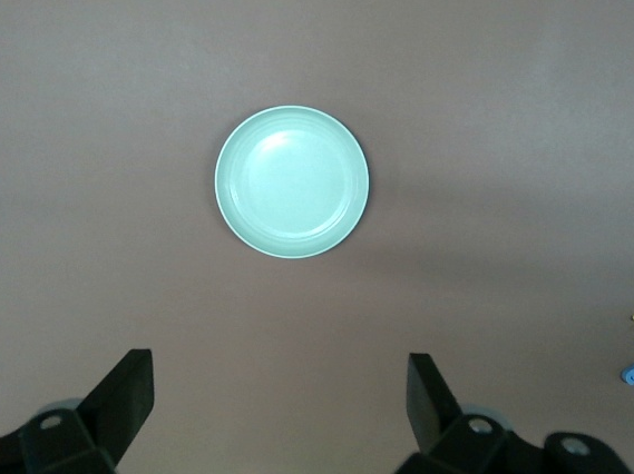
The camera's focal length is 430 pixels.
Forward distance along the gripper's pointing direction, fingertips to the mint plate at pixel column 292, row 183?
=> That'd be 16.6 inches.
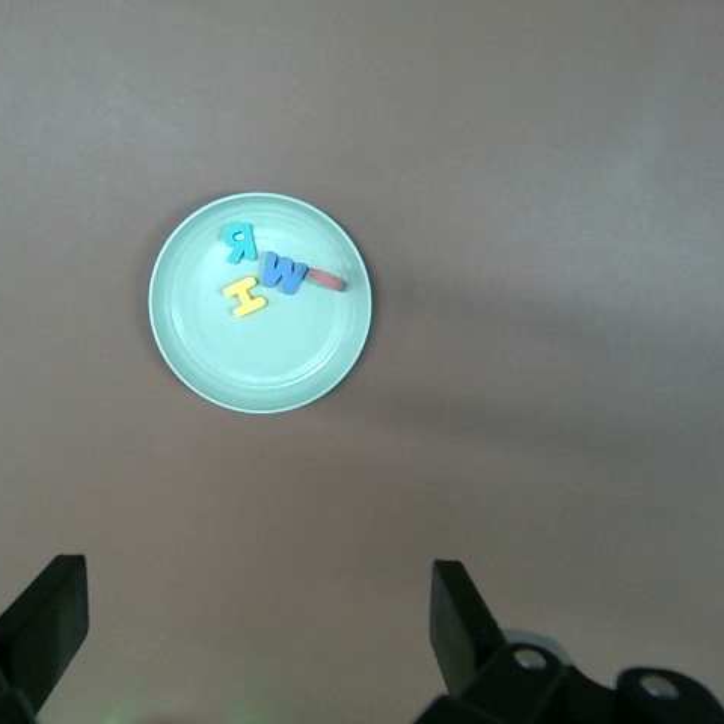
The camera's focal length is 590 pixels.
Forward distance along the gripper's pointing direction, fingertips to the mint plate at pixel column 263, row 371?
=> That'd be 15.7 inches.
